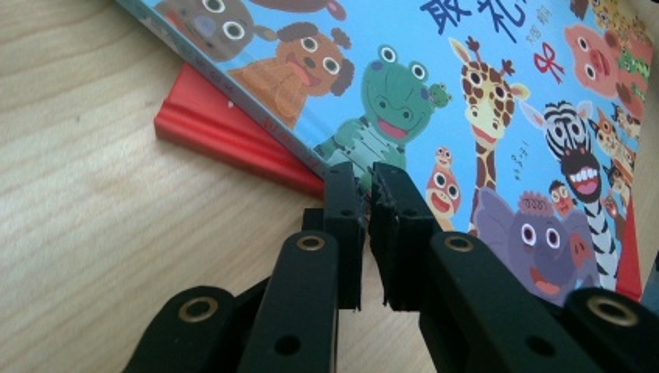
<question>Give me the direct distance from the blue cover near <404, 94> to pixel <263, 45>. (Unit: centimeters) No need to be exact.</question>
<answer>approximately 6 cm</answer>
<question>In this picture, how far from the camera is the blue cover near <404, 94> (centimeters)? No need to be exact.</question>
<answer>approximately 14 cm</answer>
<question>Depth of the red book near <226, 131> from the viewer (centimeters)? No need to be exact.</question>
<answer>approximately 11 cm</answer>
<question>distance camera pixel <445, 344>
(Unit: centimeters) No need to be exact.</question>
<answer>approximately 7 cm</answer>
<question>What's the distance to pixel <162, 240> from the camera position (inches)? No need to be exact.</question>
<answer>approximately 4 in</answer>
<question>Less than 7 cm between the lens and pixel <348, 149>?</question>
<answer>no</answer>
